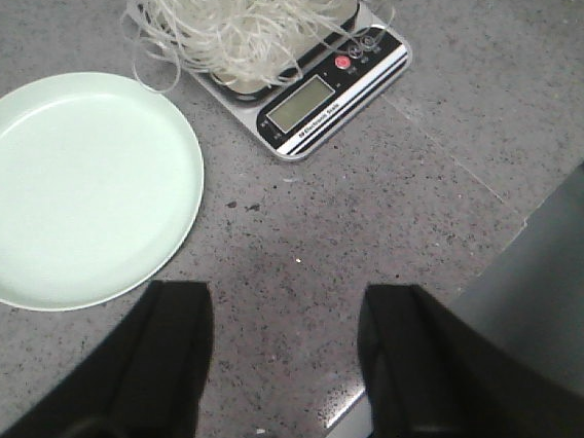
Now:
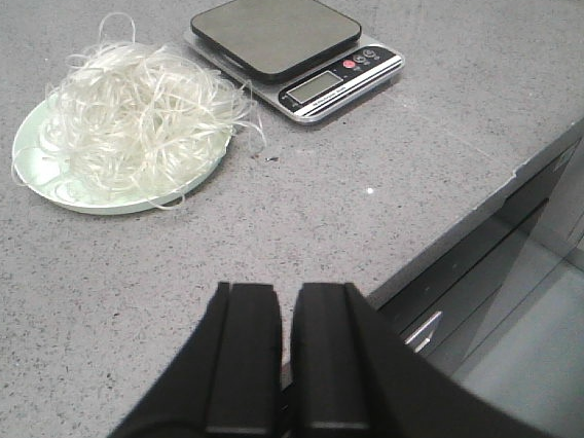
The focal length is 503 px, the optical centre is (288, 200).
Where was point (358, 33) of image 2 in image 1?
[356, 10]
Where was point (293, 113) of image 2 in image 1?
[275, 150]
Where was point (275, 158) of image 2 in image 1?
[255, 207]
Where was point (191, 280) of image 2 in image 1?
hidden
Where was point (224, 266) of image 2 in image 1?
hidden
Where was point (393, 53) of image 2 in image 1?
[397, 41]
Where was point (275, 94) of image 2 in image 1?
[252, 118]
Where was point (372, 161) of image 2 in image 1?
[368, 209]
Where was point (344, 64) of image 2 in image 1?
[337, 62]
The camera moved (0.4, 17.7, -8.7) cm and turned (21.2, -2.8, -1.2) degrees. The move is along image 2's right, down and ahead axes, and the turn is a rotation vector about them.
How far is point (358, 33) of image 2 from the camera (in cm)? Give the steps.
In image 1: (356, 10)
Lens distortion: small
With the camera's turn undone = (356, 10) rotated by (-21.2, 2.8, 1.2) degrees = (378, 205)
Disparity in y = 205 - 33 = 172 px
Pixels from centre = 205 - 200 = 5 px
Depth = (focal length · move down - pixels from centre · move ahead) / disparity = (503 · 17.7 - 5 · (-8.7)) / 172 = (8903.1 - (-43.5)) / 172 = 8946.6 / 172 = 52.0 cm
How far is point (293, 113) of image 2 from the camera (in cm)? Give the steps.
In image 1: (275, 150)
Lens distortion: small
With the camera's turn undone = (275, 150) rotated by (-21.2, 2.8, 1.2) degrees = (299, 340)
Disparity in y = 340 - 113 = 227 px
Pixels from centre = 340 - 200 = 140 px
Depth = (focal length · move down - pixels from centre · move ahead) / disparity = (503 · 17.7 - 140 · (-8.7)) / 227 = (8903.1 - (-1218)) / 227 = 10121.1 / 227 = 44.6 cm
